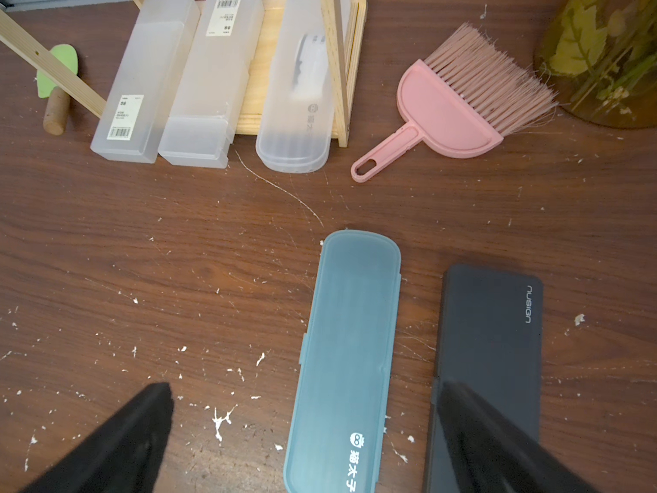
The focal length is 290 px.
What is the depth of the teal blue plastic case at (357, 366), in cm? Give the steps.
Real size: about 7.8 cm
Endpoints: (299, 358), (390, 371)
Apparent size = sqrt((390 - 299)^2 + (371 - 358)^2) = 92 px
Distance = focal length * real size / apparent size = 290 * 7.8 / 92 = 24.6 cm
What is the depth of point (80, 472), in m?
0.061
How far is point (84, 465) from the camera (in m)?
0.062
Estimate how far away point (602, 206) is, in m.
0.259
